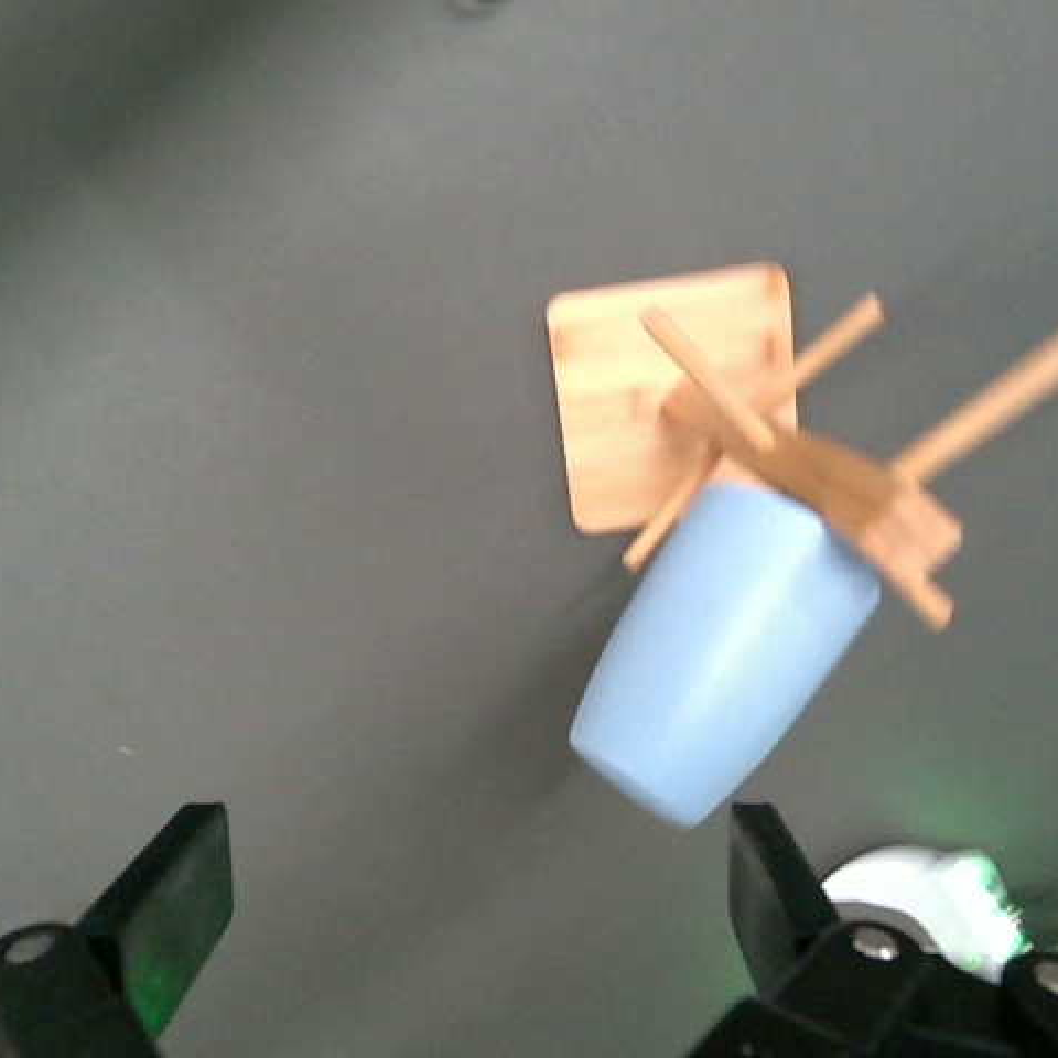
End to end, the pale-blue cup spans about 0.112 metres.
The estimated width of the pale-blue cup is 0.067 metres.
